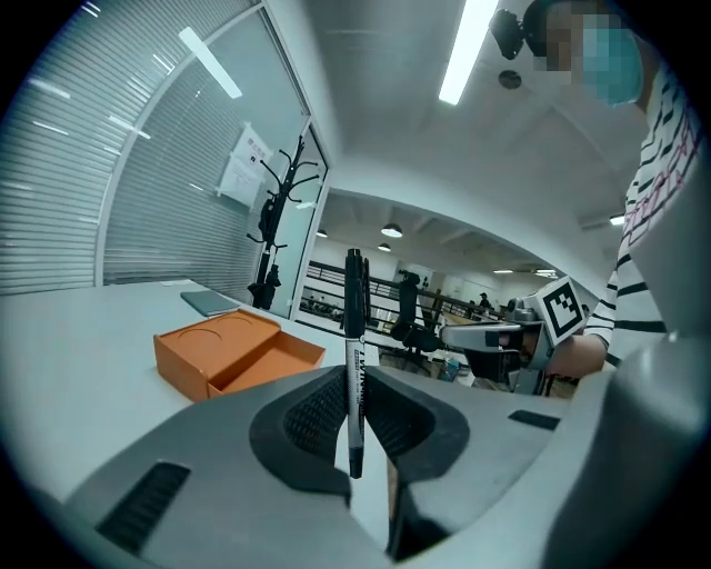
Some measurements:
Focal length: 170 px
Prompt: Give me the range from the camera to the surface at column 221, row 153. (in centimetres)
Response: 63.0

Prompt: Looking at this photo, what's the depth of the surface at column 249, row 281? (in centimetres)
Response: 125.6

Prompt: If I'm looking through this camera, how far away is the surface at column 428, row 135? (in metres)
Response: 2.091

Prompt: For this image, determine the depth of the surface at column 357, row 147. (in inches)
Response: 88.8

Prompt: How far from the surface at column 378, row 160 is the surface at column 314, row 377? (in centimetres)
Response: 294.8

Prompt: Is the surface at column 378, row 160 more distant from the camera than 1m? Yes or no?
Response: Yes

